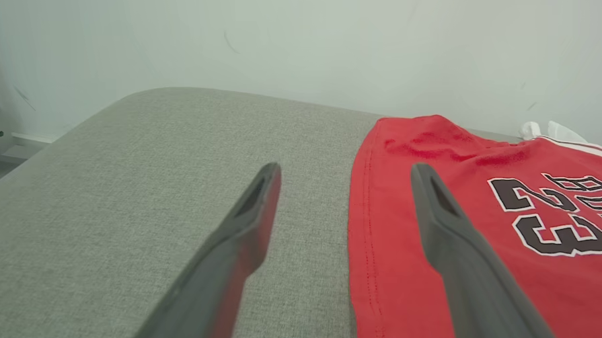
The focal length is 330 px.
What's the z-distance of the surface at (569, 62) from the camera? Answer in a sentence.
From the viewpoint of this photo, the surface at (569, 62) is 487mm away.
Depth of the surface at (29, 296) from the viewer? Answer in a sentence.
The surface at (29, 296) appears at a camera distance of 208mm.
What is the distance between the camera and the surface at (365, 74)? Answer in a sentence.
Seen from the camera, the surface at (365, 74) lies at a depth of 560mm.
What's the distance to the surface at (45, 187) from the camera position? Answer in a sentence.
From where the picture was taken, the surface at (45, 187) is about 287mm away.
